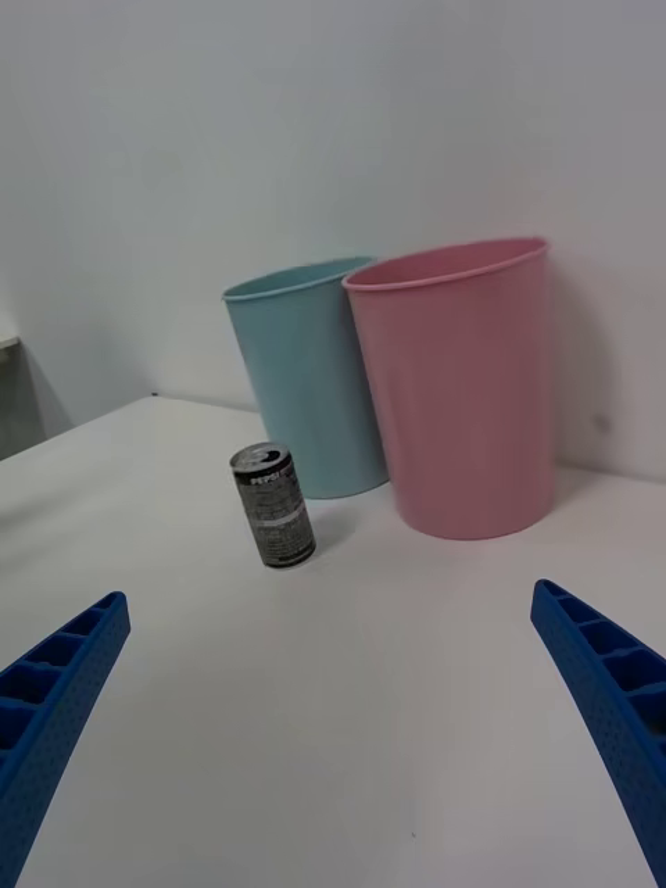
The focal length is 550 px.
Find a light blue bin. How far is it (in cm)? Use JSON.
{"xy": [301, 353], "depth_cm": 50.9}
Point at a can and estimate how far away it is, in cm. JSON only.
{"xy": [269, 489], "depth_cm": 45.1}
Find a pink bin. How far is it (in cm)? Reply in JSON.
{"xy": [458, 368], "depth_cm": 39.2}
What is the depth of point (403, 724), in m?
0.319
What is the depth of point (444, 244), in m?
0.520
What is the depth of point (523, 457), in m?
0.430
